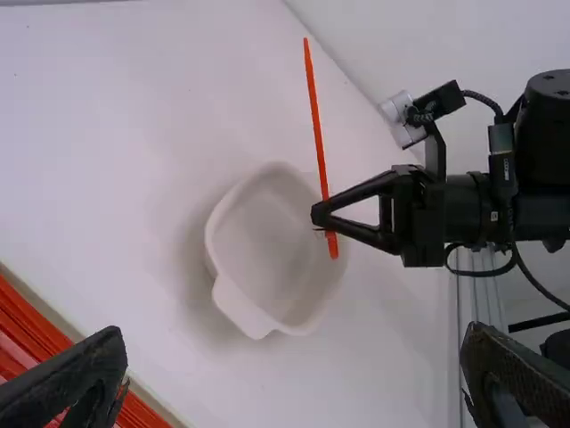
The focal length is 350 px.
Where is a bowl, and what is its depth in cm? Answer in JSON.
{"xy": [259, 268], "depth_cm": 35.9}
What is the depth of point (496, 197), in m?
0.26
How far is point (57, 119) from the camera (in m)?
0.30
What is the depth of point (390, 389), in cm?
40.2
